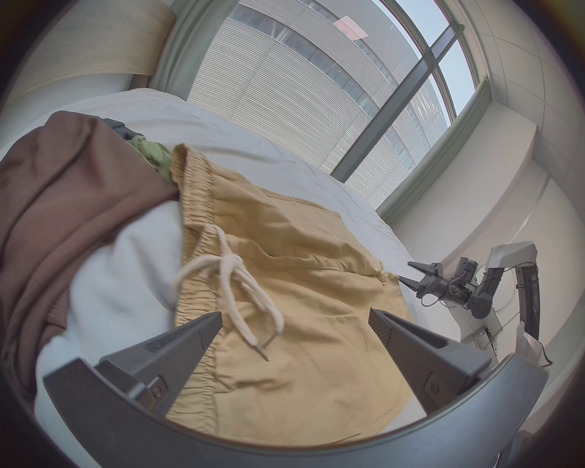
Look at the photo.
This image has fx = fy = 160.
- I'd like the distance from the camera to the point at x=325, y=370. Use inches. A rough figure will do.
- 5 in
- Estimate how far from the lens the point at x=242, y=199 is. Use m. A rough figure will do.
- 0.16 m
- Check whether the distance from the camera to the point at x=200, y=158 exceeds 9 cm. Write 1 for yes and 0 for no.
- 1
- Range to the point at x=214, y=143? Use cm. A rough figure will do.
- 37 cm
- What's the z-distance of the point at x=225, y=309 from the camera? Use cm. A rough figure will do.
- 11 cm
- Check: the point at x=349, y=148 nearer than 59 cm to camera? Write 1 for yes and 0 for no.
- 0
